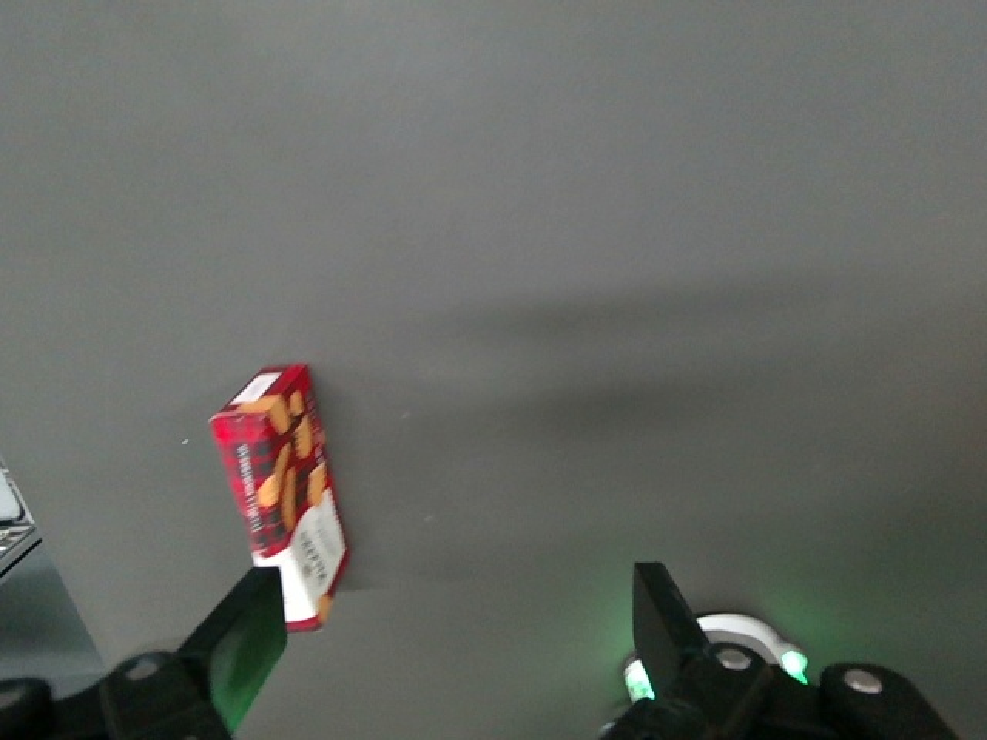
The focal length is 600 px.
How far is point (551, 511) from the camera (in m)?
0.59
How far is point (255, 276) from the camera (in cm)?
49.8
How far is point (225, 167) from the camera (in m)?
0.47
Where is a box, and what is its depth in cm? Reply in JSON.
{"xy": [269, 432], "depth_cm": 45.1}
